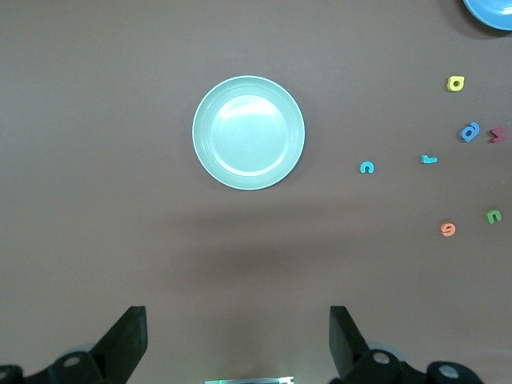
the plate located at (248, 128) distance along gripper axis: 41 cm.
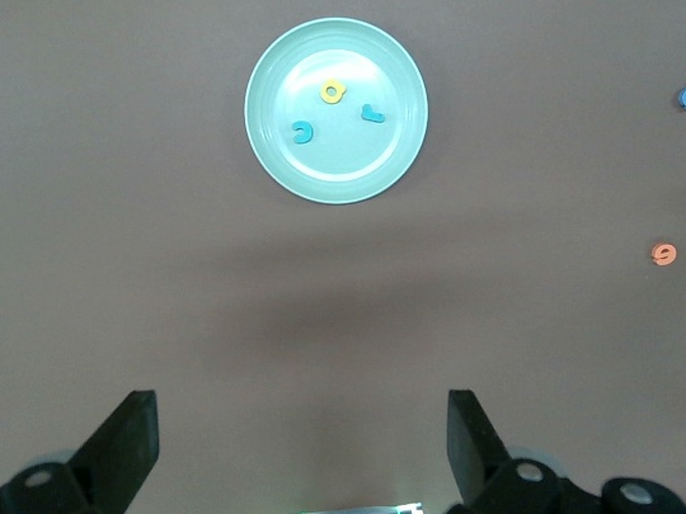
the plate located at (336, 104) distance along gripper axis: 40 cm.
